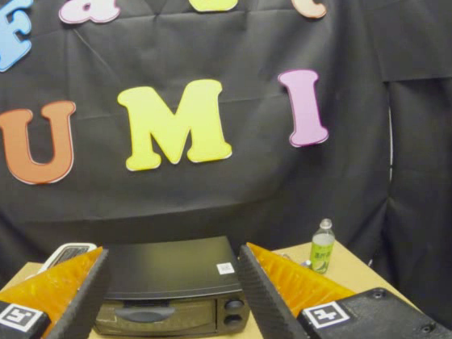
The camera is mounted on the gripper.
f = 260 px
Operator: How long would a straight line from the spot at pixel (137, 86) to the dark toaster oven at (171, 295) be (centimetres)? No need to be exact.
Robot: roughly 71 centimeters
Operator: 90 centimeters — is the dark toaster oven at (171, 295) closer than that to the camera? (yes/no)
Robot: yes
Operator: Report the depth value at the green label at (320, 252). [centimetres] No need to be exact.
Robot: roughly 64 centimeters
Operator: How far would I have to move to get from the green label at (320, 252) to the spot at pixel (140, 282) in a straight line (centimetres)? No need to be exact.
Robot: roughly 46 centimeters
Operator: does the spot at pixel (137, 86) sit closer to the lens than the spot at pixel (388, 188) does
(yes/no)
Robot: yes
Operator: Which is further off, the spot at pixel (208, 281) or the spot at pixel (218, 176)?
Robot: the spot at pixel (218, 176)
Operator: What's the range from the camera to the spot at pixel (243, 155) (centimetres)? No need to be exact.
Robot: roughly 87 centimeters
